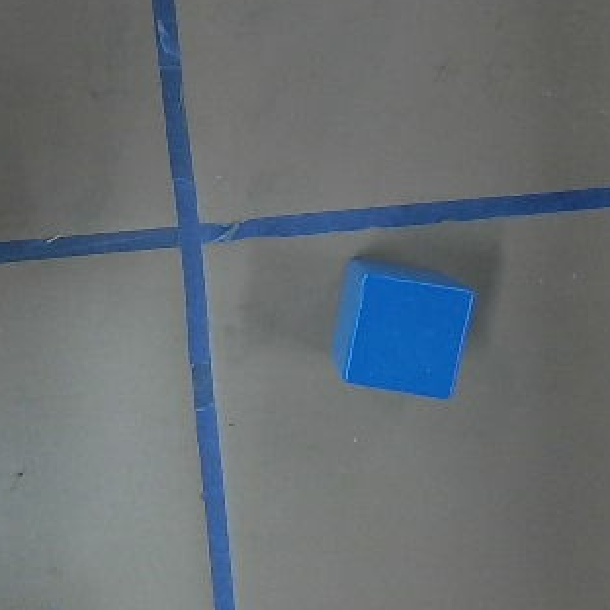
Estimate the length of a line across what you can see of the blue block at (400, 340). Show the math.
Real span ≈ 5.2 cm
Edges: (392, 390), (412, 271)
Span in the image = √((412 − 392)² + (390 − 271)²) = 121 px
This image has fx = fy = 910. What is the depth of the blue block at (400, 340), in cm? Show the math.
Distance = focal length × real span / span in the image = 910 × 5.2 / 121 = 39.1 cm
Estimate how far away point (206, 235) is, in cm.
42.7
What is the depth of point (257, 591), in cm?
45.8
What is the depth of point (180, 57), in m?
0.413
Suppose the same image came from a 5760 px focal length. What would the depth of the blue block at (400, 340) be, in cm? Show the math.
Distance = focal length × real span / span in the image = 5760 × 5.2 / 121 = 247.5 cm
